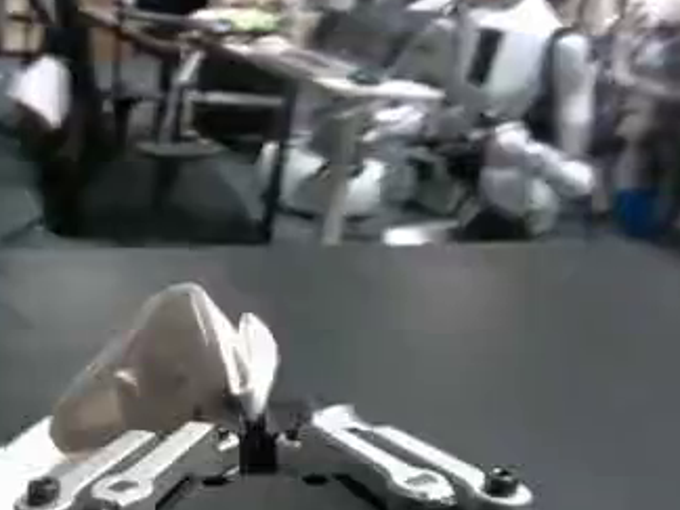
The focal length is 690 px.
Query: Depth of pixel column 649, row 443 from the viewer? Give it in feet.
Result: 1.7
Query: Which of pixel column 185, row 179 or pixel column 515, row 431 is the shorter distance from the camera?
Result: pixel column 515, row 431
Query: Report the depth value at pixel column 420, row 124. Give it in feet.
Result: 7.8
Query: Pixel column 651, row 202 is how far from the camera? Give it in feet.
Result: 13.5
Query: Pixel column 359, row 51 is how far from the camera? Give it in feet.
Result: 6.9
